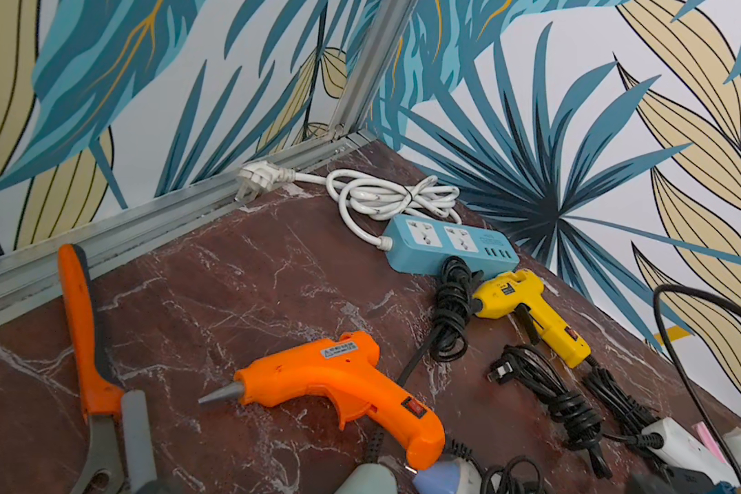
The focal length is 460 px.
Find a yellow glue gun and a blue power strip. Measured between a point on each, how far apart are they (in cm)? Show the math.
Yellow glue gun: pixel (513, 293), depth ≈ 47.9 cm
Blue power strip: pixel (425, 241), depth ≈ 46.3 cm
Offset in the image plane ≈ 10.4 cm
Depth offset = 47.9 - 46.3 = 1.6 cm
Total distance = √(offset in the image plane² + depth offset²) = √(10.4² + 1.6²) = 10.5 cm
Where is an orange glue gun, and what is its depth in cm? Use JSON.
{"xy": [329, 367], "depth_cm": 30.2}
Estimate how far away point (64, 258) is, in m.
0.28
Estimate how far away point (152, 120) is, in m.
0.38
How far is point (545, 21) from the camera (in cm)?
55.1
